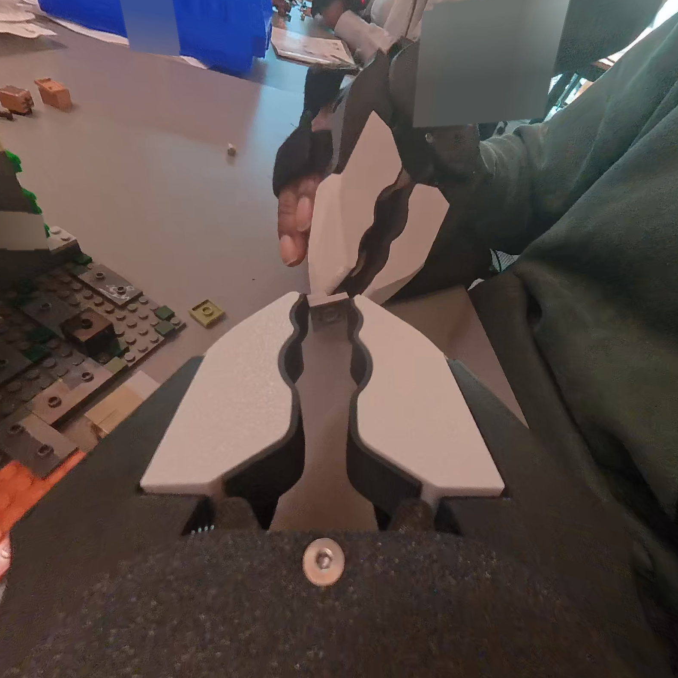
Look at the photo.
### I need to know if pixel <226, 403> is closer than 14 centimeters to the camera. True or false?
True.

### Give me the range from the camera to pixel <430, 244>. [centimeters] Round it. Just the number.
18

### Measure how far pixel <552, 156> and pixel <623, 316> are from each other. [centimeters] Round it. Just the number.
19

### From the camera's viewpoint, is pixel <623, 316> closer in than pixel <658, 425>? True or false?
False.

